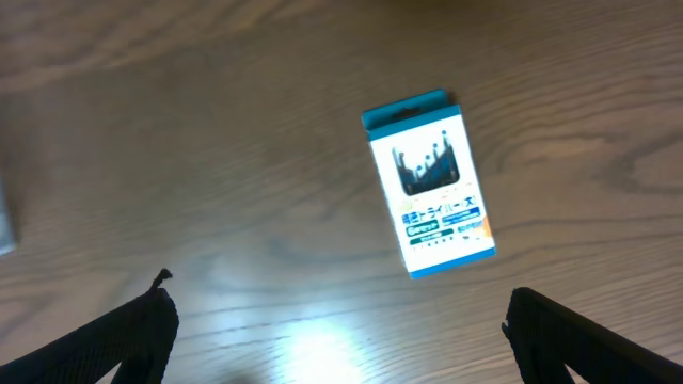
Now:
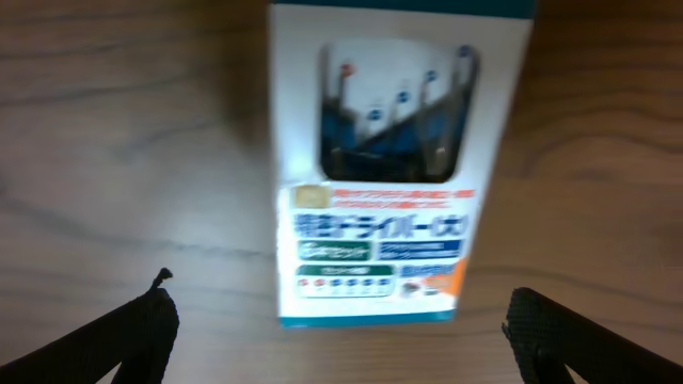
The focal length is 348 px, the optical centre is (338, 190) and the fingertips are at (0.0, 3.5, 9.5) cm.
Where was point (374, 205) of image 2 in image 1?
[432, 201]
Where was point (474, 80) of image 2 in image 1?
[450, 141]
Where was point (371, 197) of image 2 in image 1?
[429, 198]
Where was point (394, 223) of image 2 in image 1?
[443, 206]
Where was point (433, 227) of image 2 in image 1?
[462, 203]
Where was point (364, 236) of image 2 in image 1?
[433, 216]
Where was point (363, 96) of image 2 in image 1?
[411, 162]
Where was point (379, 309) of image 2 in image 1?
[457, 254]
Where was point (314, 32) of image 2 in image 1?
[387, 145]
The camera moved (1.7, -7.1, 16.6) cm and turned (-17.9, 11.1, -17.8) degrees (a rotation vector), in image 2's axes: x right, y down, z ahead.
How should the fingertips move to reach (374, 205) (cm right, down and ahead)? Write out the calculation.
In image 1: (432, 201)
Lens distortion: small
Without the rotation = (432, 201) rotated by (17.9, -11.1, 17.8) degrees = (374, 111)
Parallax in y = 111 - 205 = -94 px
Pixels from centre = 111 - 190 = -79 px
Depth = (focal length * move down - pixels from centre * move ahead) / parallax = (348 * (-7.1) - (-79) * 16.6) / (-94) = (-2470.8 - (-1311.4)) / (-94) = -1159.4 / (-94) = 12.3 cm
Right of the camera = (x - centre x) * depth / focal length = (374 - 338) * 12.3 / 348 = 1.3 cm
Down from the camera = (y - centre y) * depth / focal length = (205 - 190) * 12.3 / 348 = 0.5 cm
From the fingertips = (right, down, depth) - fingertips = (1.3, 0.5, 12.3) - (0.0, 3.5, 9.5) = (1.3, -3.0, 2.8) cm
Would closing now pinch that exact spot? no
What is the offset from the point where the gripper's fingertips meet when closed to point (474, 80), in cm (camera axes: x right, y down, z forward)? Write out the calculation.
In image 1: (450, 141)
Lens distortion: small
Without the rotation = (450, 141) rotated by (17.9, -11.1, 17.8) degrees = (413, 57)
Parallax in x = 413 - 474 = -61 px
Pixels from centre = 413 - 338 = 75 px
Depth = (focal length * move right - pixels from centre * move ahead) / parallax = (348 * 1.7 - 75 * 16.6) / (-61) = (591.6 - 1245) / (-61) = -653.4 / (-61) = 10.7 cm
Right of the camera = (x - centre x) * depth / focal length = (474 - 338) * 10.7 / 348 = 4.2 cm
Down from the camera = (y - centre y) * depth / focal length = (80 - 190) * 10.7 / 348 = -3.4 cm
From the fingertips = (right, down, depth) - fingertips = (4.2, -3.4, 10.7) - (0.0, 3.5, 9.5) = (4.2, -6.9, 1.2) cm
Would closing now pinch that exact spot? no
